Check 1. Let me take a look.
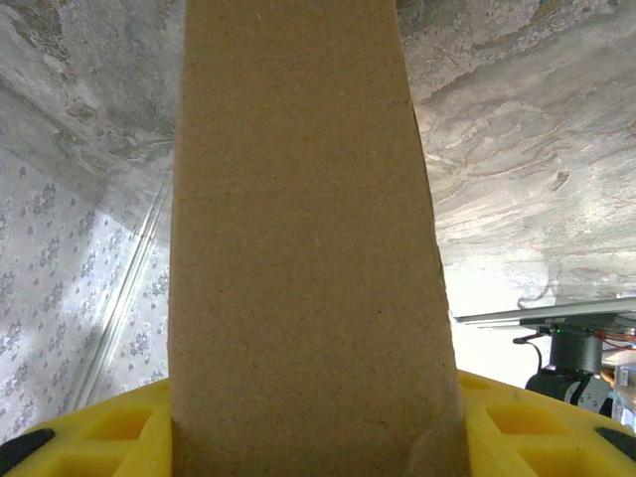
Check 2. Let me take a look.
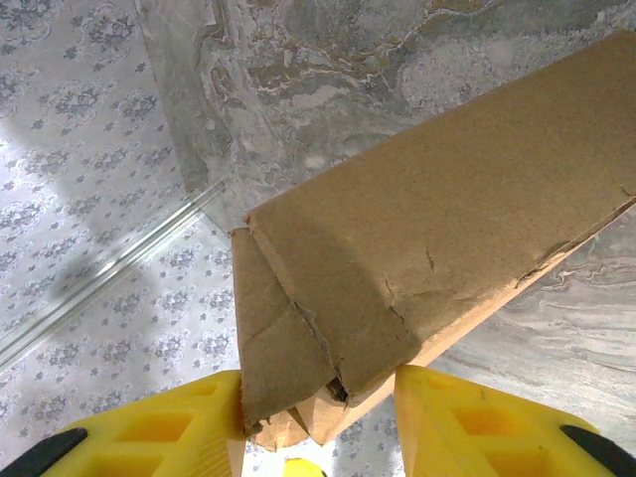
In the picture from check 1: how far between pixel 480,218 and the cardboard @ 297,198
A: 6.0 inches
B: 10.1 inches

B

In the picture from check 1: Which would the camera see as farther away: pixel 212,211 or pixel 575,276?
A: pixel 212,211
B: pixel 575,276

B

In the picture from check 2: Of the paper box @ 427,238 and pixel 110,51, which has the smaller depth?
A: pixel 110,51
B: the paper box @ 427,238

B

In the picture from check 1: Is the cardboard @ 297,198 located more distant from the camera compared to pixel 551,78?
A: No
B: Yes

A

